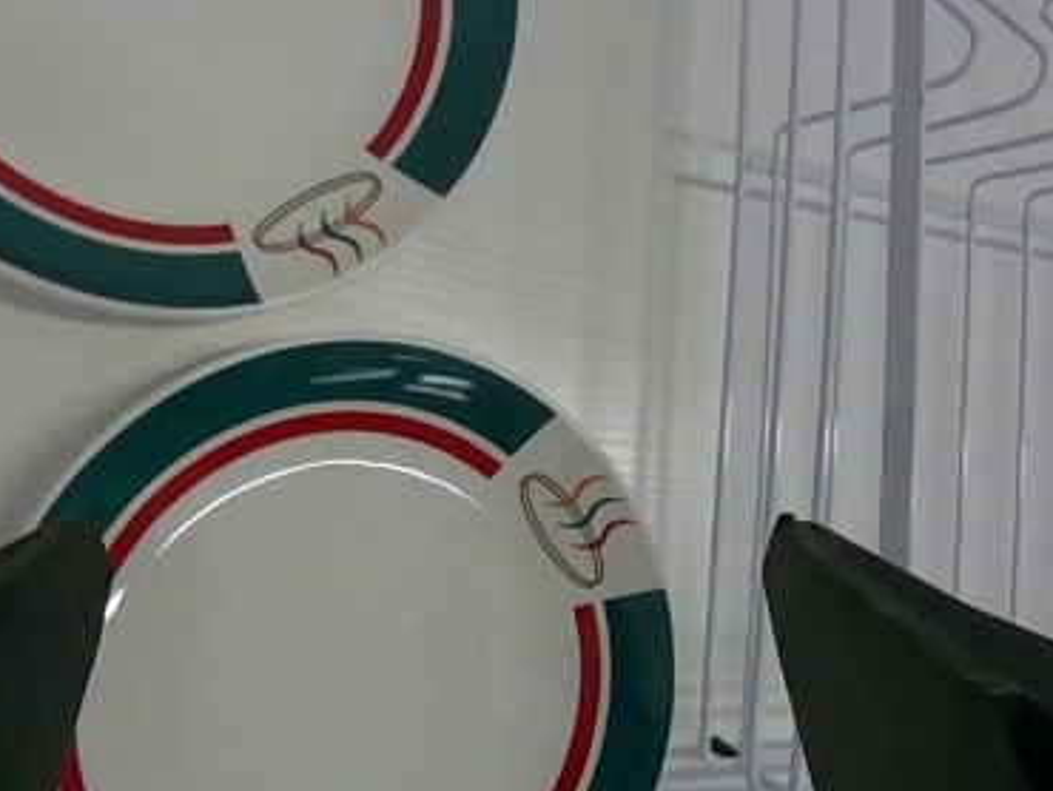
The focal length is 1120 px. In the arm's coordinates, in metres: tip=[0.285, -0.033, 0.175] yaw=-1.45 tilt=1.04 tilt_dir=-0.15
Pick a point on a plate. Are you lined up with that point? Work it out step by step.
Plate: pixel (143, 1)
Spot straight below the gripper: (192, 540)
Offset right in the picture ≈ -0.020 m
Offset up in the picture ≈ 0.145 m
Picture right, in the arm's axes = (cos(yaw), sin(yaw)) = (cos(-1.45), sin(-1.45)) = (0.121, -0.993)
Picture up, in the arm's axes = (-sin(yaw), cos(yaw)) = (0.993, 0.121)
Move = offset right × picture right + offset up × picture up = -0.020 × (0.121, -0.993) + 0.145 × (0.993, 0.121) = (0.142, 0.037) m
Goal = tip + move = (0.285, -0.033) + (0.142, 0.037) = (0.427, 0.004) m
Distance to move = √(0.142² + 0.037²) = 0.147 m
Lined up (within 0.02 m)? 0.147 ≥ 0.02, so no
